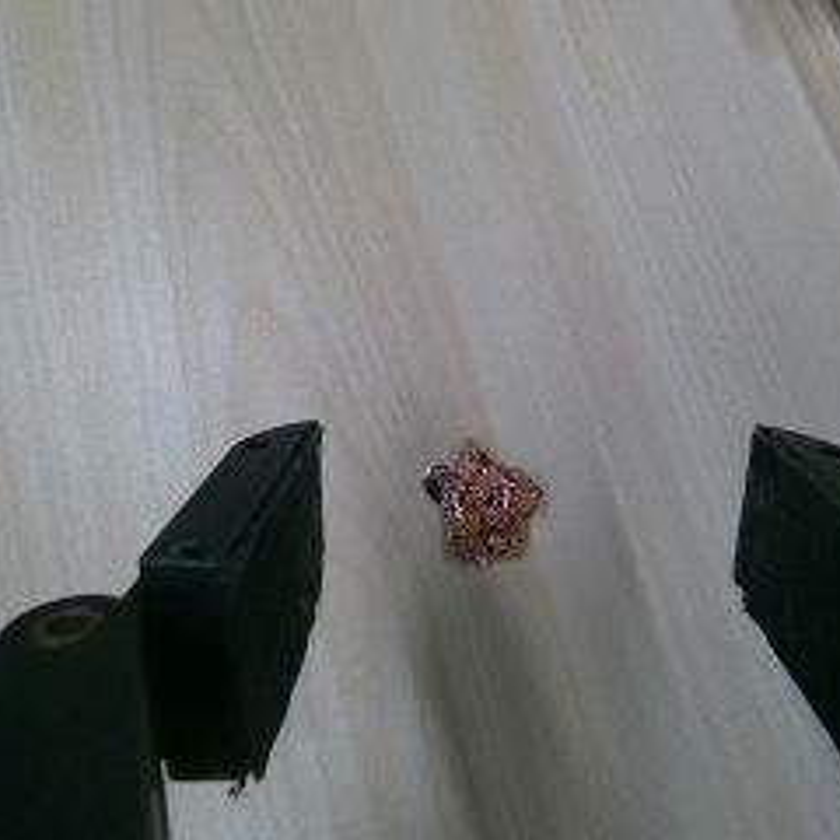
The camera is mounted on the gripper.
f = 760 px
> the small gold-and-pink trinket located at (481, 505), width
(Unit: mm) Leave out the unit.
21
